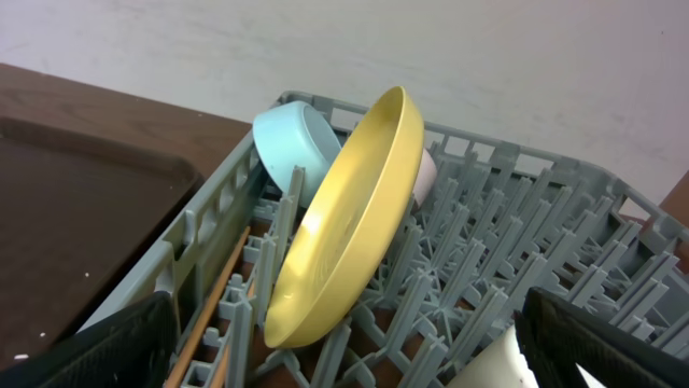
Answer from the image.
distance camera to the spot at <157, 215> (mm) = 357
more distant of the spot at <127, 213> / the spot at <490, 210> = spot at <490, 210>
lens-to-spot at <45, 302> distance (mm) = 253
depth reading for the spot at <388, 202> (mm) = 157
the spot at <677, 195> depth estimate (mm) = 590
